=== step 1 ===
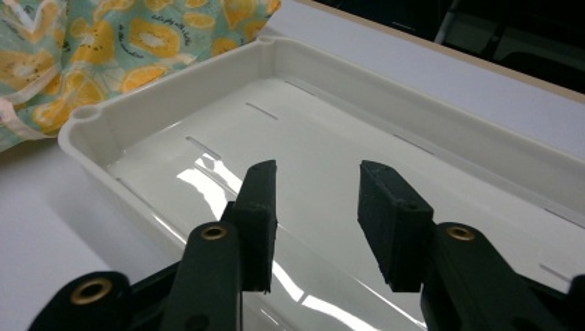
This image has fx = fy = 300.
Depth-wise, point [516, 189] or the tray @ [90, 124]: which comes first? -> The tray @ [90, 124]
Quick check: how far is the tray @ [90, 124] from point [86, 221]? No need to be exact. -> 6 centimetres
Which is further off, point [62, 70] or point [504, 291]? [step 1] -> Point [62, 70]
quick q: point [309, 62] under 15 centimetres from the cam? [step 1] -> No
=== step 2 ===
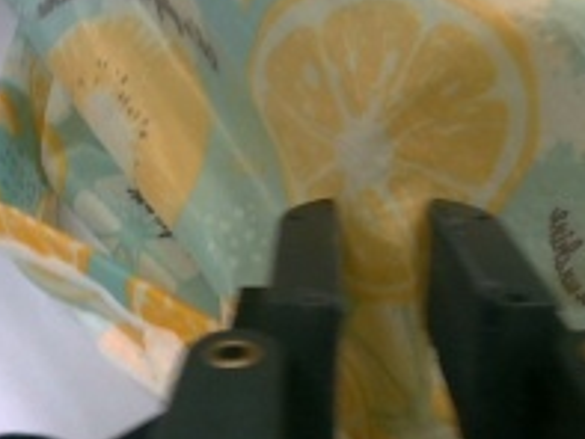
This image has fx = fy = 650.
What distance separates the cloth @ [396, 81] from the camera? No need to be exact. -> 9 centimetres
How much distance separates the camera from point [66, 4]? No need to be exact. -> 12 centimetres
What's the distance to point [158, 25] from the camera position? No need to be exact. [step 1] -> 29 centimetres
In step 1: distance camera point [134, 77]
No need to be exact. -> 24 centimetres
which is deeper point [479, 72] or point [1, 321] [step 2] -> Point [1, 321]
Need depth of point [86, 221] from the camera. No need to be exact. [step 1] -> 17 centimetres
